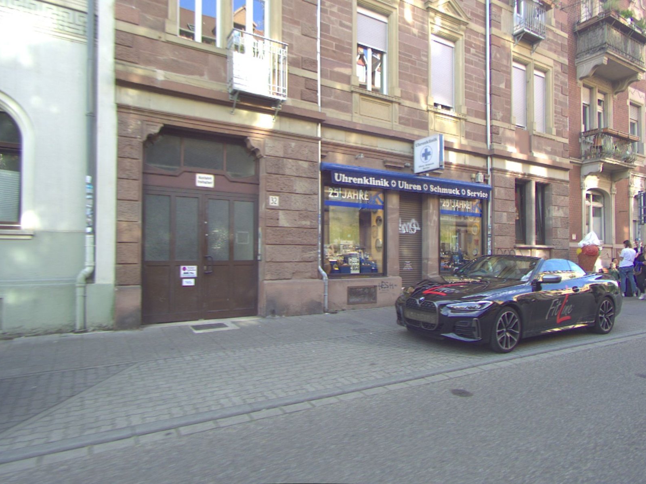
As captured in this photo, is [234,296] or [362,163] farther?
[362,163]

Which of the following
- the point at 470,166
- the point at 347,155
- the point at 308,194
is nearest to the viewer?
the point at 308,194

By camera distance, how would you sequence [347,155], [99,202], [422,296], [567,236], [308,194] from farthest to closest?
[567,236], [347,155], [308,194], [99,202], [422,296]

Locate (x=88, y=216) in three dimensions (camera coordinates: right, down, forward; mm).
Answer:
(-3900, -410, 6481)

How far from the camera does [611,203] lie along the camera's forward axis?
52.2 ft

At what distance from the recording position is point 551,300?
6.46 m

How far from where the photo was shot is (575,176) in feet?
47.7

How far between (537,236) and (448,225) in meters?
3.71

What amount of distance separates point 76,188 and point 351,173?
18.0ft

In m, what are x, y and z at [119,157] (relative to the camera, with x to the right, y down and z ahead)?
(-3.45, -1.37, 6.64)

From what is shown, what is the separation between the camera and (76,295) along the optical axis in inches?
247

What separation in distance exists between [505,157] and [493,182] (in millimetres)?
1068

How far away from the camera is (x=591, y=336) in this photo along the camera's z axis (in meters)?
6.84

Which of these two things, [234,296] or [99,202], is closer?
[99,202]

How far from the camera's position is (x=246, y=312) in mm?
7964

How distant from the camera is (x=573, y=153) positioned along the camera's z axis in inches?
569

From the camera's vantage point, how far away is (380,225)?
9.91 metres

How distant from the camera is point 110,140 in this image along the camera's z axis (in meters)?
6.59

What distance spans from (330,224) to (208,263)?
132 inches

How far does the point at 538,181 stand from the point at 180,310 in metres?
12.0

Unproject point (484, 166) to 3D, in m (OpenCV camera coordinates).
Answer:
(4.73, -2.13, 11.85)

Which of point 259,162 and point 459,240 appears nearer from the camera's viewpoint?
point 259,162

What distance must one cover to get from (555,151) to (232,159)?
10.9 metres
